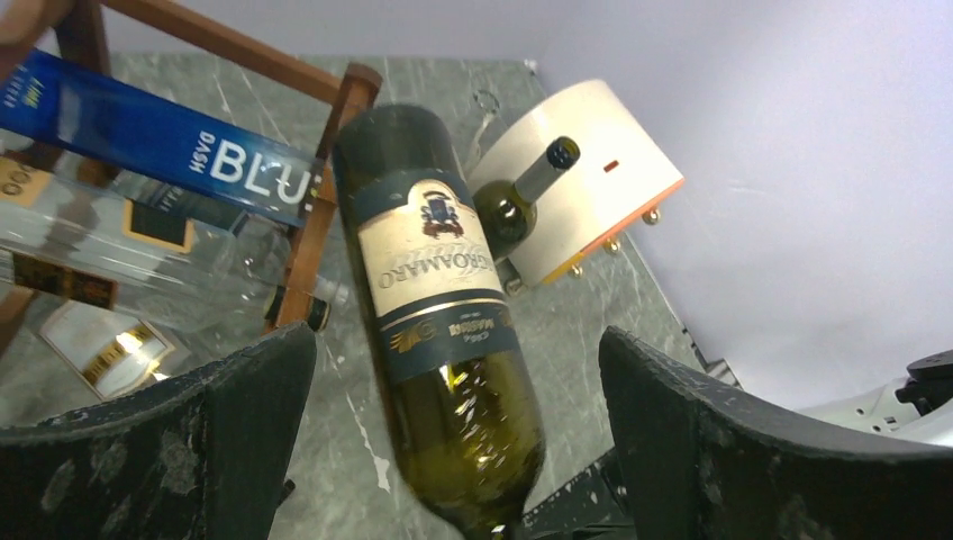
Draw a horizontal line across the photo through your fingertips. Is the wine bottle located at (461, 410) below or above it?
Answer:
below
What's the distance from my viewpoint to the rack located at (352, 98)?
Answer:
0.376 m
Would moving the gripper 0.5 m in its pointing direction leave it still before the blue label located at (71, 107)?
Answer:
no
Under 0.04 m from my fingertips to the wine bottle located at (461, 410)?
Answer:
no
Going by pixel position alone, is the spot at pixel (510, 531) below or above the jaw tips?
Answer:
below
